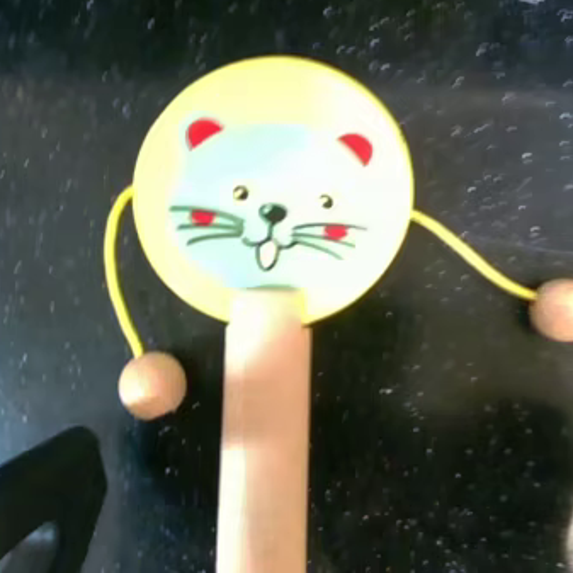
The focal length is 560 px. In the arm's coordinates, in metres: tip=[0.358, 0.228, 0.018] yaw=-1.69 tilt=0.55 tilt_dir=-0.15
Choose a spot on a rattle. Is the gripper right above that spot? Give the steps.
Rattle: at (271, 191)
Where the gripper would land: (353, 433)
Offset right in the picture ≈ -0.015 m
Offset up in the picture ≈ 0.043 m
Picture right, in the arm's axes = (cos(yaw), sin(yaw)) = (cos(-1.69), sin(-1.69)) = (-0.119, -0.993)
Picture up, in the arm's axes = (-sin(yaw), cos(yaw)) = (0.993, -0.119)
Move = offset right × picture right + offset up × picture up = -0.015 × (-0.119, -0.993) + 0.043 × (0.993, -0.119) = (0.044, 0.010) m
New position = tip + move = (0.358, 0.228) + (0.044, 0.010) = (0.402, 0.238) m
Distance to move = √(0.044² + 0.010²) = 0.045 m
Lined up (within 0.02 m)? 0.045 ≥ 0.02, so no
